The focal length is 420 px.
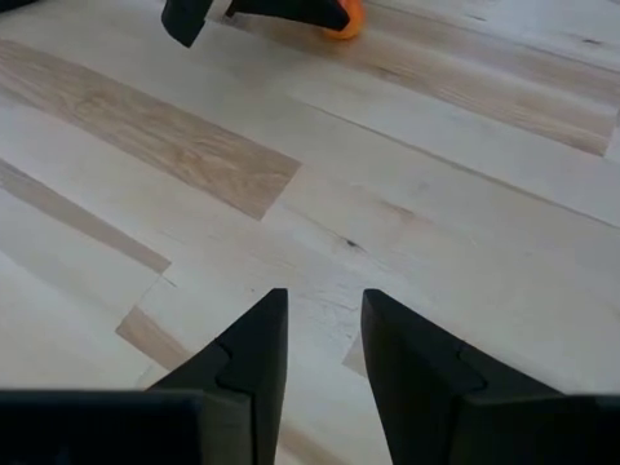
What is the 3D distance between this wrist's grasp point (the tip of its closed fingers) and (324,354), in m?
0.087

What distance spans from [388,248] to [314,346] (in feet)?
0.207

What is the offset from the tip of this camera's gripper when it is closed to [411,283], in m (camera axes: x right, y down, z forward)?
(0.045, 0.005, 0.098)

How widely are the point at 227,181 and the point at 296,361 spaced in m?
0.109

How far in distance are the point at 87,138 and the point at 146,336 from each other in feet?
0.466

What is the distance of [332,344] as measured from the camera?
192mm

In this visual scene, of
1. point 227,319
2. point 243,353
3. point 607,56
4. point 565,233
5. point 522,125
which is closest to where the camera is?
point 243,353

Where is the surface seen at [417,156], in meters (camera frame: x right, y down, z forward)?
(0.062, -0.044, 0.247)

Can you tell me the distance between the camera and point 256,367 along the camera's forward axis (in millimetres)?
65

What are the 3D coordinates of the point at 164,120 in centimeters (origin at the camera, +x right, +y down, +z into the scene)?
(-9.4, -7.2, 26.6)

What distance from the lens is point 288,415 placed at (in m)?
0.176

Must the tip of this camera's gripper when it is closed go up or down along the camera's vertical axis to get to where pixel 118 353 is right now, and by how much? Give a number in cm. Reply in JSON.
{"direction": "down", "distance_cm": 3.7}

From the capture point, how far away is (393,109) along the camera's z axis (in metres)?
0.267

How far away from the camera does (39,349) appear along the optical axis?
19.0cm

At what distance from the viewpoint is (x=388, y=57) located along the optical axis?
0.961 feet

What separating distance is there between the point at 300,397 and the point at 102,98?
0.764 feet

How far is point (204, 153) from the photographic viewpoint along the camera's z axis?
9.88 inches

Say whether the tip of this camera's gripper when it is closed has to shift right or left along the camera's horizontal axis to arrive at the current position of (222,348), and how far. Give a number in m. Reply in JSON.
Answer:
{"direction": "left", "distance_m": 0.019}

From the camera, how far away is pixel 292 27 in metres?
0.312

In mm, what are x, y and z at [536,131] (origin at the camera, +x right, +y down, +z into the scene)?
(134, -60, 256)

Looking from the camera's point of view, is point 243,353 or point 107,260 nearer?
point 243,353

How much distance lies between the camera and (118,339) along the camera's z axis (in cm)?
19.3

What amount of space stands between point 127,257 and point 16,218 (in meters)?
0.075

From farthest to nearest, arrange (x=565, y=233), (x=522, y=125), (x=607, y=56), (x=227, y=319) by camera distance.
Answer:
1. (x=607, y=56)
2. (x=522, y=125)
3. (x=565, y=233)
4. (x=227, y=319)

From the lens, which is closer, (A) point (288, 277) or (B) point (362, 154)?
(A) point (288, 277)

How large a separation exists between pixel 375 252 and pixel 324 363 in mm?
62

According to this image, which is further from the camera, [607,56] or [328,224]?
[607,56]
